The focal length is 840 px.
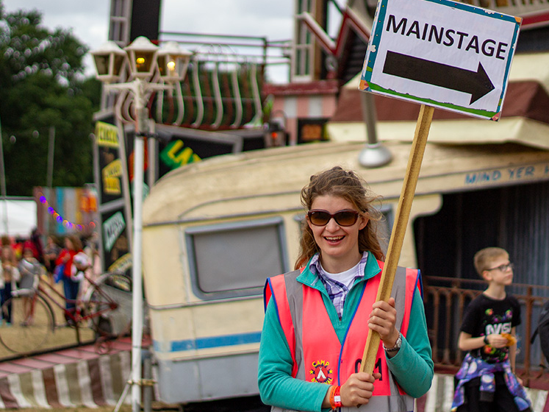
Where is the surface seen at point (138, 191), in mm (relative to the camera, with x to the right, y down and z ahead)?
(-1269, -134, 7971)

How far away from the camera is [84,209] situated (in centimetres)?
3765

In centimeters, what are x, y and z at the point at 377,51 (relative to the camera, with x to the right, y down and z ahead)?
(36, -54, 292)

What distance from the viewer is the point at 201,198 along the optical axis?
8.71m

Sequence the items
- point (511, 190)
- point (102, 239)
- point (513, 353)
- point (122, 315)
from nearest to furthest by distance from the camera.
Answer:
point (513, 353), point (511, 190), point (122, 315), point (102, 239)

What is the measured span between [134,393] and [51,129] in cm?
4355

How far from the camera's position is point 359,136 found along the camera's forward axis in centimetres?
1051

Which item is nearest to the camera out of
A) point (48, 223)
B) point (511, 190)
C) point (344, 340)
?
point (344, 340)

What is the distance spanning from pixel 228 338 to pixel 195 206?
4.58 ft

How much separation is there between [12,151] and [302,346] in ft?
168

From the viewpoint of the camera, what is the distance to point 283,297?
2.84 metres

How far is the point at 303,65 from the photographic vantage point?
13.3m

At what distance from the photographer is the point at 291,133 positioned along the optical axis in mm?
13571

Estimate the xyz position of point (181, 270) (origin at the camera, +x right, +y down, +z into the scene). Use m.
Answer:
(-0.95, 0.66, 8.69)

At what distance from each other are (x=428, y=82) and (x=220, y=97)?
478 inches

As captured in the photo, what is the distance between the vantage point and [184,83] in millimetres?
14873

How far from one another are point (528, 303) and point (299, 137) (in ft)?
19.2

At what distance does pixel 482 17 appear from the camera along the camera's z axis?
2918mm

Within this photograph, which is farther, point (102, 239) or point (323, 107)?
point (102, 239)

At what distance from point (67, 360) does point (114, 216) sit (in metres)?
4.56

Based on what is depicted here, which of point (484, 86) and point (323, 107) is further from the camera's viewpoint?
point (323, 107)

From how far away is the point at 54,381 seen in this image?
33.0 ft

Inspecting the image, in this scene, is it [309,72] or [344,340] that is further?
[309,72]
